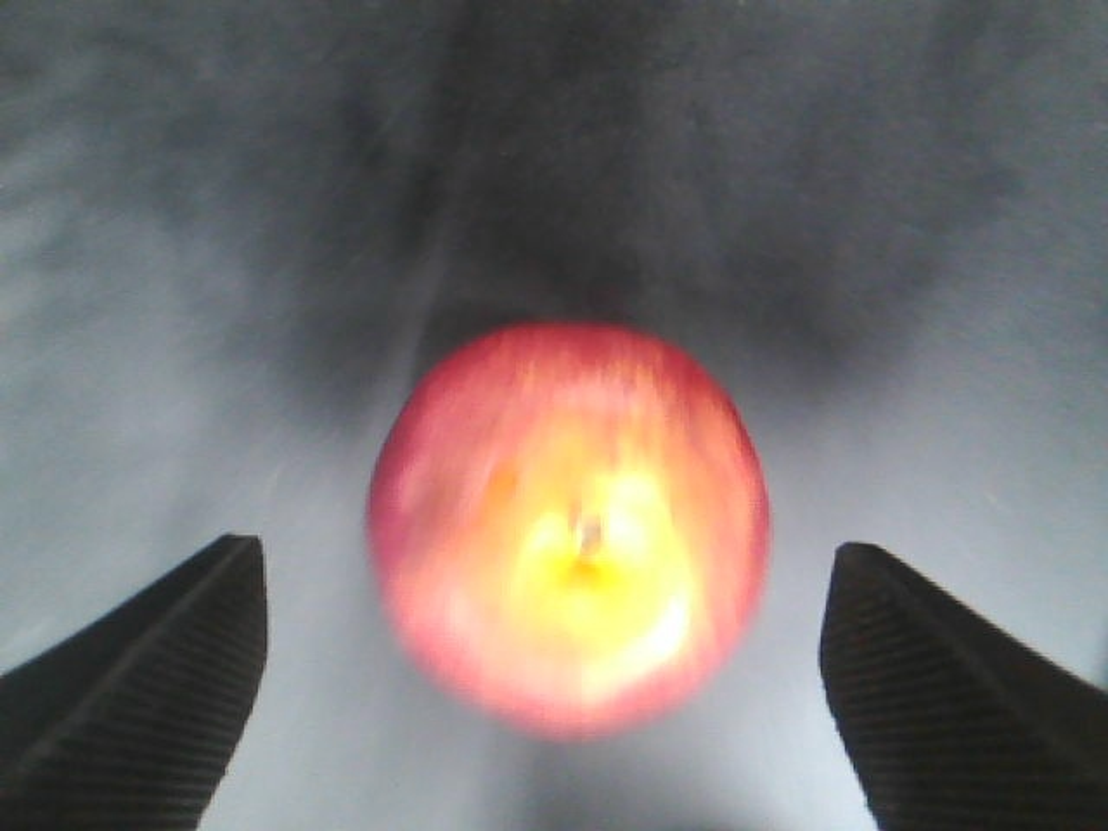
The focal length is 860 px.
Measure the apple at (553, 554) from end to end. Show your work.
Real span ≈ 8.0 cm
Edge pixels: (472, 699), (671, 345)
Span in the image = √((671 - 472)² + (699 - 345)²) = 406 px
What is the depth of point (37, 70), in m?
0.214
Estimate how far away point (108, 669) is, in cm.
8.1
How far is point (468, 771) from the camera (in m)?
0.222
